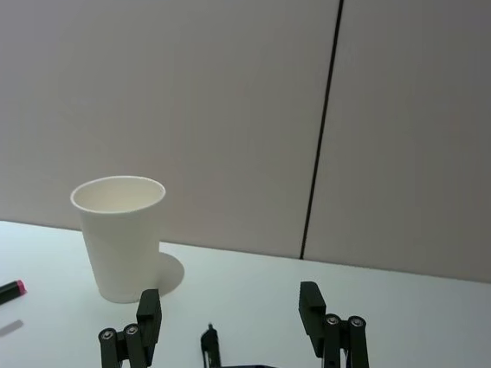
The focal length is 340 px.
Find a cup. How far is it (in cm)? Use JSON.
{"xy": [117, 203], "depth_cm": 37.7}
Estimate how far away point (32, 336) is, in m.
0.319
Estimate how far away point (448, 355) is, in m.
0.315
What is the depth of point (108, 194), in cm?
37.0
